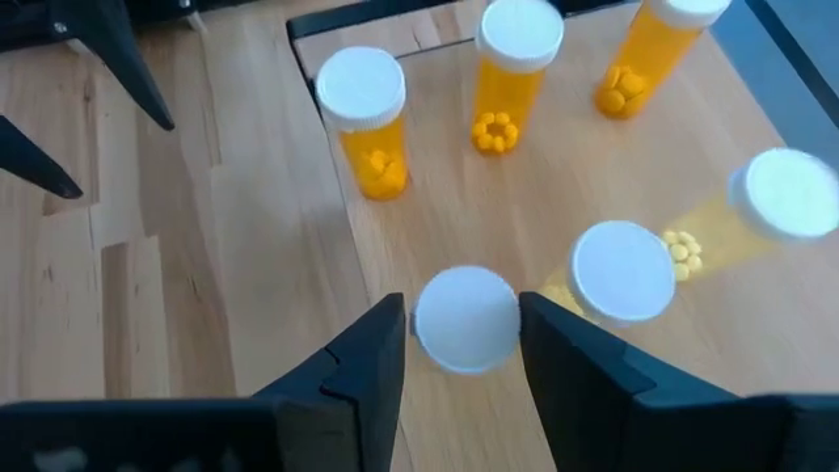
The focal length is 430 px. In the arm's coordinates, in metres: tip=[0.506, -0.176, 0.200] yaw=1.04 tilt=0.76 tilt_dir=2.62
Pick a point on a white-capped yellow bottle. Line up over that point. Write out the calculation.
White-capped yellow bottle: pixel (467, 319)
Going straight down, the gripper lands at: (469, 309)
Gap right in the picture ≈ -0.002 m
Gap up in the picture ≈ -0.003 m
Picture right, in the arm's axes = (cos(yaw), sin(yaw)) = (cos(1.04), sin(1.04)) = (0.506, 0.862)
Picture up, in the arm's axes = (-sin(yaw), cos(yaw)) = (-0.862, 0.506)
Move = gap right · picture right + gap up · picture up = -0.002 · (0.506, 0.862) + (-0.003) · (-0.862, 0.506) = (0.002, -0.003) m
Goal = tip + move = (0.506, -0.176) + (0.002, -0.003) = (0.508, -0.179) m
Distance to move = √(0.002² + (-0.003)²) = 0.004 m
Lined up to begin with (within 0.02 m)? 0.004 < 0.02, so yes
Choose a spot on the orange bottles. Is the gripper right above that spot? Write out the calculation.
Orange bottles: pixel (365, 135)
Going straight down, the gripper lands at: (469, 309)
Gap right in the picture ≈ -0.030 m
Gap up in the picture ≈ 0.054 m
Picture right, in the arm's axes = (cos(yaw), sin(yaw)) = (cos(1.04), sin(1.04)) = (0.506, 0.862)
Picture up, in the arm's axes = (-sin(yaw), cos(yaw)) = (-0.862, 0.506)
Move = gap right · picture right + gap up · picture up = -0.030 · (0.506, 0.862) + 0.054 · (-0.862, 0.506) = (-0.062, 0.001) m
Goal = tip + move = (0.506, -0.176) + (-0.062, 0.001) = (0.444, -0.175) m
Distance to move = √((-0.062)² + 0.001²) = 0.062 m
Lined up (within 0.02 m)? 0.062 ≥ 0.02, so no
